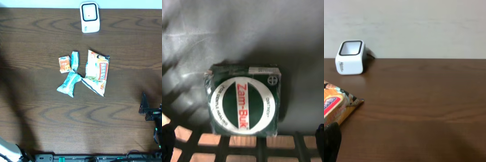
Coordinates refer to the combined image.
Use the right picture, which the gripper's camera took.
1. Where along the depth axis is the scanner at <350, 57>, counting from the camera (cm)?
Estimated at 47.8cm.
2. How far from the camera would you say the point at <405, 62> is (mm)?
Around 586mm.
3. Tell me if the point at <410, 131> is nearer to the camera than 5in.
no
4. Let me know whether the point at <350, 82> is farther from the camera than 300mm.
yes
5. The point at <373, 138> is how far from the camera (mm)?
Close to 288mm.
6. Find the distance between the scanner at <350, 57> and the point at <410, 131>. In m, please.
Best guess: 0.314m.
